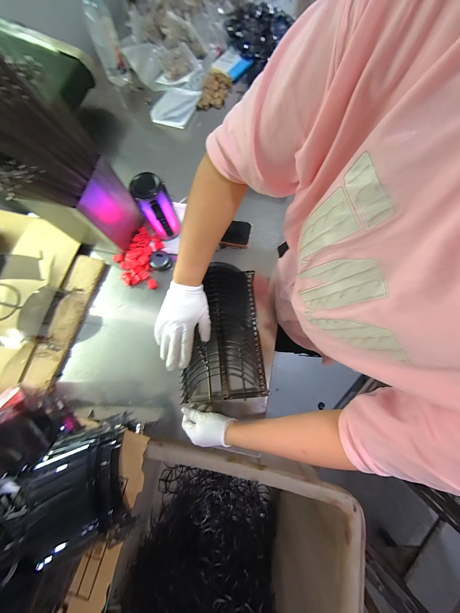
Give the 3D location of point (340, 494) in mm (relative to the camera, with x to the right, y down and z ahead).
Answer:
(292, 497, 531)

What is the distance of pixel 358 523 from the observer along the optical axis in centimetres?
50.9

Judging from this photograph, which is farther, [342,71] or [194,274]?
[194,274]

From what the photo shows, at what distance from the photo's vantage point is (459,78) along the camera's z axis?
4.92 inches

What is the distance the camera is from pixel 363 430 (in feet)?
0.958

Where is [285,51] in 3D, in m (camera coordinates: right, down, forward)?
(0.050, -0.234, 0.183)

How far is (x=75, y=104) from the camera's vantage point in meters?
0.703

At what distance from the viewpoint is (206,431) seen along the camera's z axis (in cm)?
41.2

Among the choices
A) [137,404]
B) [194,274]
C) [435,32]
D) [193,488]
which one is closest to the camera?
[435,32]

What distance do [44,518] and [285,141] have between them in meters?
0.596

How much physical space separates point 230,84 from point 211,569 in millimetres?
1855

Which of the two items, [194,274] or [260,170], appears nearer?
[260,170]

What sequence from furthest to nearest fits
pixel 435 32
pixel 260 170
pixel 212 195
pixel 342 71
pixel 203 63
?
pixel 203 63
pixel 212 195
pixel 260 170
pixel 342 71
pixel 435 32

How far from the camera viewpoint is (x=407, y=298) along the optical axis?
0.654 feet

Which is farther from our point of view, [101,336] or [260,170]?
[101,336]

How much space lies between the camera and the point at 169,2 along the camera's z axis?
75.2 centimetres

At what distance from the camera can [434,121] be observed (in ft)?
0.464

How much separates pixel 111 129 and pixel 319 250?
1022mm

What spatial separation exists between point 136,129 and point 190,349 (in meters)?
1.005

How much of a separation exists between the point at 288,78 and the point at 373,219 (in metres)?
0.151

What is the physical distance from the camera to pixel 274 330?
0.690 meters

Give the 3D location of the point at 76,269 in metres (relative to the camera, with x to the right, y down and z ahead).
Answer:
(-0.452, -0.111, 0.591)

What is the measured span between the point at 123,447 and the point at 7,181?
0.513m
